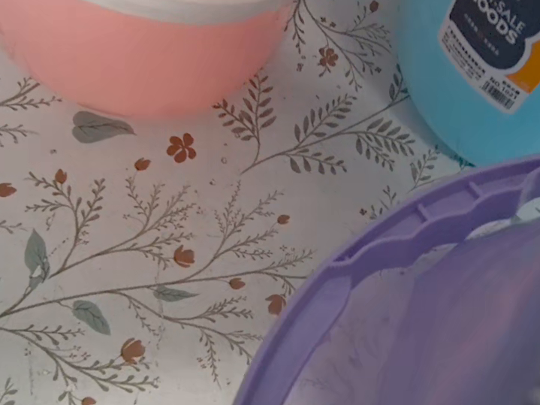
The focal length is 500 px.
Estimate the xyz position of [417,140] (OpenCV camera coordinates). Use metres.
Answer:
(0.094, -0.035, 0.316)

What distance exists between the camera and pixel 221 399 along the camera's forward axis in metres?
0.256

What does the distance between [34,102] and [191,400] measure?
0.176m

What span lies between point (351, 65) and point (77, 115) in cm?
16.3

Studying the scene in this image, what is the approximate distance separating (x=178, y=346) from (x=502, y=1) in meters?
0.211

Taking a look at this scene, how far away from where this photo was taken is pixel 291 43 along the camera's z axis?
336 millimetres

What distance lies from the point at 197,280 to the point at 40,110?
4.89 inches

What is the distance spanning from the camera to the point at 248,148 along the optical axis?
0.308 metres

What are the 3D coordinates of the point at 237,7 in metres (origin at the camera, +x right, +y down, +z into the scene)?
(-0.010, -0.065, 0.203)

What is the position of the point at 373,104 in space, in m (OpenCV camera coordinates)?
(0.067, -0.055, 0.324)

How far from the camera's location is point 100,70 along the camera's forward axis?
0.253 metres

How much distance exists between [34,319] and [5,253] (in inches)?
1.43

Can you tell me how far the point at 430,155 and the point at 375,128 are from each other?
38 mm

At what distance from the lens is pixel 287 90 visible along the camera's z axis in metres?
0.323

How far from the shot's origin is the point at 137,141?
30.6 cm

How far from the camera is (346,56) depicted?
1.098 ft

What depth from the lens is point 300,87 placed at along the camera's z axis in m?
0.324

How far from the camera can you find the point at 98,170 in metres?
0.298
